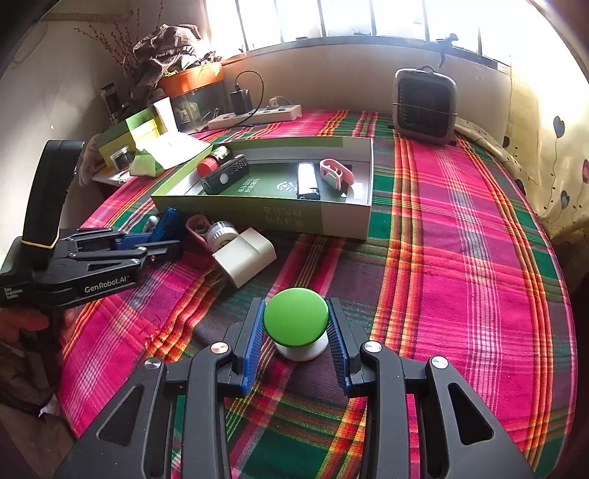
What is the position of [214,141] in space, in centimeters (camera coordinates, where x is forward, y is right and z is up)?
(45.4, -17.7, 24.2)

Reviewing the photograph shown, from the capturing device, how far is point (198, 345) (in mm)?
137

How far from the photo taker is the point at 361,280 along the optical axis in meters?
0.157

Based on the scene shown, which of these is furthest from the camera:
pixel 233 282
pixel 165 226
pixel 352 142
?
pixel 352 142

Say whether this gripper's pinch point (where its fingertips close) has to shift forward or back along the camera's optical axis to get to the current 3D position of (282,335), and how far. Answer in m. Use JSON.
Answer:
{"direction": "back", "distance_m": 0.026}

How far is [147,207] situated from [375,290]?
0.326 m

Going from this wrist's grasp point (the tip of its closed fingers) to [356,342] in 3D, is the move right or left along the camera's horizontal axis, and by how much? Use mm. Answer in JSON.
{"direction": "right", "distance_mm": 24}

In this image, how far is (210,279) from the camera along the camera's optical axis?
177mm

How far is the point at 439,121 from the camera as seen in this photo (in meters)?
0.279

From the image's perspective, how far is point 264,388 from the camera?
0.373 ft

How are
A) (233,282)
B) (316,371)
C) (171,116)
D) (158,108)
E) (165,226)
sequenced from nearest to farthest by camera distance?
(316,371), (233,282), (165,226), (158,108), (171,116)

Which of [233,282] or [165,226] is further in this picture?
[165,226]

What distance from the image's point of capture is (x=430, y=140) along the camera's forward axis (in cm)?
31.4

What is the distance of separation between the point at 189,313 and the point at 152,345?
0.136 ft

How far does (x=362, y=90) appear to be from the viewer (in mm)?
478

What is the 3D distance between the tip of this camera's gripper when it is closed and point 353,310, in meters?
0.041

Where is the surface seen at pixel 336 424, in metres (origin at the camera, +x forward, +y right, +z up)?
(0.093, 0.024, -0.095)

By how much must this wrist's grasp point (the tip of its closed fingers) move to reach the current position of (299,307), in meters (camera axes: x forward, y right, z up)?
(-0.018, 0.002, 0.007)

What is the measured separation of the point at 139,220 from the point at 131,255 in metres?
0.174

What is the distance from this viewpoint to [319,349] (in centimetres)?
12.2

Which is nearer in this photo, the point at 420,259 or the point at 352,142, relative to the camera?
the point at 420,259

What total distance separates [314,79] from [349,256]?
597 mm

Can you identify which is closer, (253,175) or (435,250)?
(435,250)

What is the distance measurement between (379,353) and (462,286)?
0.384ft

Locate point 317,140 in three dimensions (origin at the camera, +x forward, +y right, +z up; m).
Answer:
(0.273, 0.032, 0.139)

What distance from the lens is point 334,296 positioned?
152mm

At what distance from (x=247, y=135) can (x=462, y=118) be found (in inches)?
20.78
